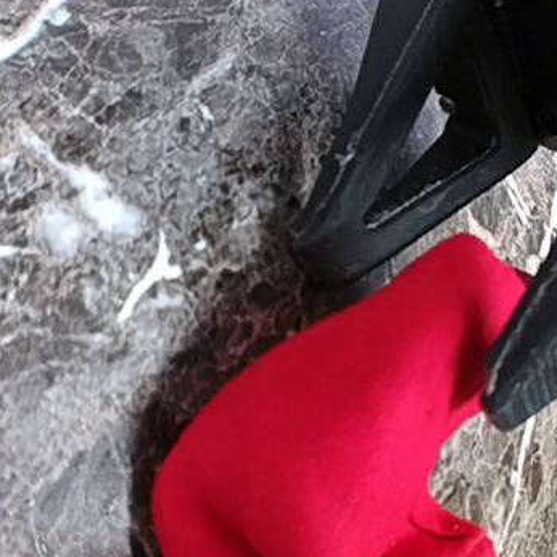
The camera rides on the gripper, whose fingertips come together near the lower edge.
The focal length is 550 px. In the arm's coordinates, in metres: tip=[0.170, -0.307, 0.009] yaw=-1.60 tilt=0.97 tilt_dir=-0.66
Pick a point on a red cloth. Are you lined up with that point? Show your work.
Red cloth: pixel (293, 483)
Spot straight below the gripper: (297, 545)
Gap right in the picture ~ -0.022 m
Gap up in the picture ~ 0.015 m
Picture right, in the arm's axes = (cos(yaw), sin(yaw)) = (cos(-1.60), sin(-1.60)) = (-0.029, -1.000)
Picture up, in the arm's axes = (-sin(yaw), cos(yaw)) = (1.000, -0.029)
Move = gap right * picture right + gap up * picture up = -0.022 * (-0.029, -1.000) + 0.015 * (1.000, -0.029) = (0.016, 0.022) m
New position = tip + move = (0.170, -0.307) + (0.016, 0.022) = (0.186, -0.285) m
Distance to move = sqrt(0.016**2 + 0.022**2) = 0.027 m
Lined up (within 0.02 m)? 0.027 >= 0.02, so no
